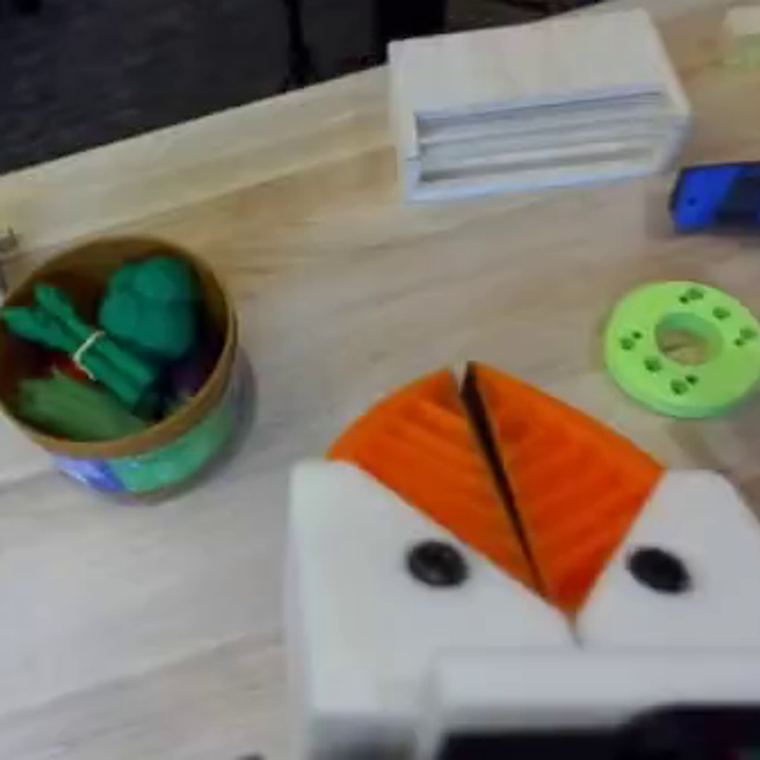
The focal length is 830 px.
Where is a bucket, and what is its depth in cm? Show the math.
Position in the image: (139, 466)
Edge pixels: (36, 271), (221, 455)
Size in pixels = √((221 - 36)² + (455 - 271)²) = 261 px
Physical size ≈ 15.2 cm
Distance from the camera = focal length · physical size / size in pixels = 830 · 15.2 / 261 = 48.3 cm
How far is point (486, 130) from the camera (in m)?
0.575
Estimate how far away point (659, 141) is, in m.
0.561
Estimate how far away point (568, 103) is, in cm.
56.1
